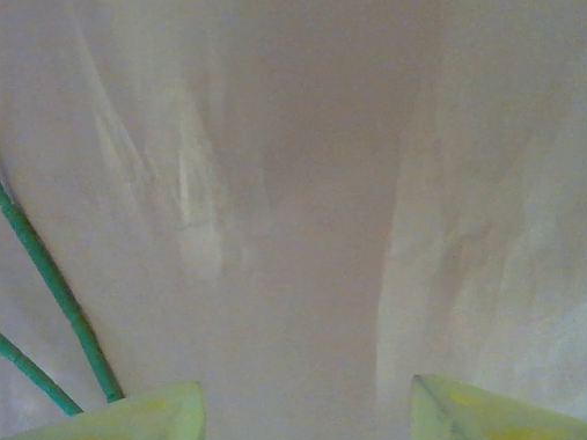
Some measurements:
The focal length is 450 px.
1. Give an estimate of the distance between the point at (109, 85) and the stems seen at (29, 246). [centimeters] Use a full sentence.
The actual distance between the point at (109, 85) and the stems seen at (29, 246) is close to 7.3 centimeters.
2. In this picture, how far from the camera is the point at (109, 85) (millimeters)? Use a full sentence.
The distance from the camera to the point at (109, 85) is 144 millimeters.
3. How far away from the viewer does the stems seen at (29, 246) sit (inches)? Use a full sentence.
The stems seen at (29, 246) is at a depth of 6.8 inches.
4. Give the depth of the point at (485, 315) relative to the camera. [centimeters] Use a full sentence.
The depth of the point at (485, 315) is 12.3 centimeters.
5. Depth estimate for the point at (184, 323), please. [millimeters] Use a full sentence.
The depth of the point at (184, 323) is 165 millimeters.
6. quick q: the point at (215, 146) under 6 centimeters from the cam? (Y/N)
N
